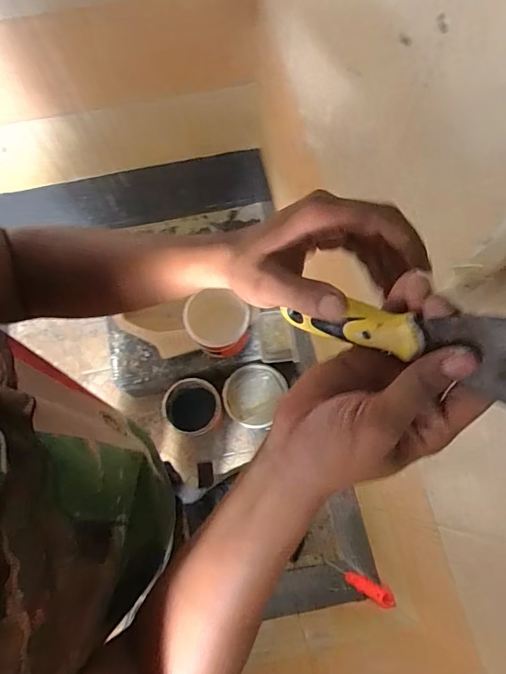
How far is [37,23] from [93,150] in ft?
1.254

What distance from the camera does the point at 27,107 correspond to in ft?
3.762

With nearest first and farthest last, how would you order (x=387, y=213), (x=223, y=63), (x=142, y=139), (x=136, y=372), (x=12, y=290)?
(x=387, y=213) → (x=12, y=290) → (x=223, y=63) → (x=142, y=139) → (x=136, y=372)

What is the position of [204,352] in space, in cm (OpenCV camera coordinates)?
(-16.6, 5.2, 153.0)

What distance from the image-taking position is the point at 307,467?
0.898ft

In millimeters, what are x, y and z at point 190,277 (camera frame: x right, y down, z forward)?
(-53, -50, 377)

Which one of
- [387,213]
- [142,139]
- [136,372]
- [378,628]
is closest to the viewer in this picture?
[387,213]

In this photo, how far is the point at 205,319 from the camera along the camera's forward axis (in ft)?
4.483

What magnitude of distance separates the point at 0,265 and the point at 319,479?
0.358 meters

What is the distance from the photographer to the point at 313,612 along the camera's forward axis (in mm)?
1023

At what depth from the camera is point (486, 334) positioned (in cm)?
22.9

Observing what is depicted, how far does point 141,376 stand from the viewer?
1548mm

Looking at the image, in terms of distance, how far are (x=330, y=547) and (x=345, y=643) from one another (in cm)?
67.4

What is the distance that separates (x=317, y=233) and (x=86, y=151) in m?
1.236

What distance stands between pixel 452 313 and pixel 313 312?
0.079m

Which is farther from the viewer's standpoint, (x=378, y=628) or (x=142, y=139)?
(x=142, y=139)

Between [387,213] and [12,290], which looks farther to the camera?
[12,290]

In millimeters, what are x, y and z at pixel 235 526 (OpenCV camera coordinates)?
(-12, 132, 312)

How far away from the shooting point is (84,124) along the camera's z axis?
3.945ft

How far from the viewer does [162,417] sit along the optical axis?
1521 mm

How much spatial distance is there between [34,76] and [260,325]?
3.029ft

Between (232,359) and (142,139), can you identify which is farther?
(232,359)

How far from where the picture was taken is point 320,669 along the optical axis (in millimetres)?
705
